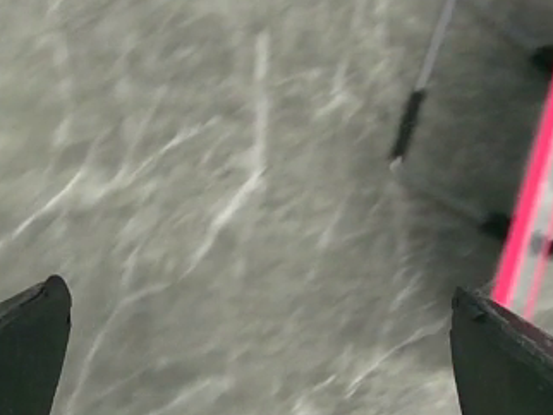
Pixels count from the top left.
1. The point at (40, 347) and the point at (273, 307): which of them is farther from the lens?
the point at (273, 307)
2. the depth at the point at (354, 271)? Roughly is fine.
roughly 47 cm
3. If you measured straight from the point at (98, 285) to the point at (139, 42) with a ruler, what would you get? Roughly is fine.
roughly 14 cm
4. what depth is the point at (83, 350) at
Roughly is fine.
roughly 38 cm
